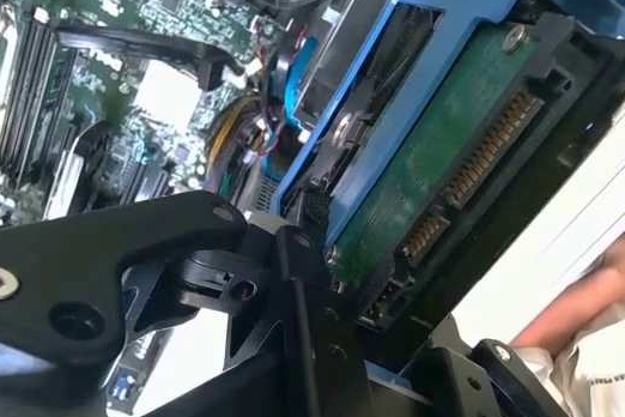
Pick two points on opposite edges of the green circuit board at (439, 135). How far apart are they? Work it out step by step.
Real size ≈ 6.4 cm
Edge pixels: (340, 281), (501, 47)
Size in the image = sqrt((501 - 340)^2 + (281 - 47)^2) = 284 px
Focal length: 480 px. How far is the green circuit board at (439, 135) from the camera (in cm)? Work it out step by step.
Depth = focal length * real size / size in the image = 480 * 6.4 / 284 = 10.8 cm
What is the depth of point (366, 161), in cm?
13.2
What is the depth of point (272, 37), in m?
0.366
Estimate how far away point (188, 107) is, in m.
0.387
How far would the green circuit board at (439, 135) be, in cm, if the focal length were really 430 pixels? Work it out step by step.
Depth = focal length * real size / size in the image = 430 * 6.4 / 284 = 9.7 cm
